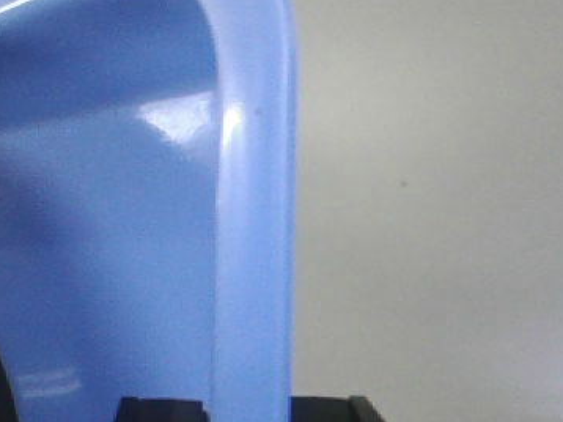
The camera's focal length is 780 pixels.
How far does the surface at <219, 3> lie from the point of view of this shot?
13.2cm
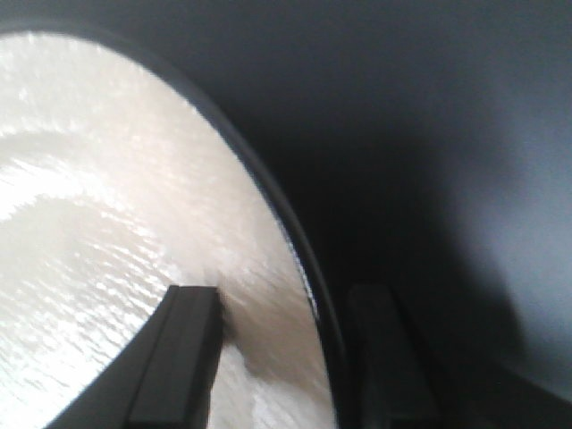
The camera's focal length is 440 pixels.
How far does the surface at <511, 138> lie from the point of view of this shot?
11.1cm
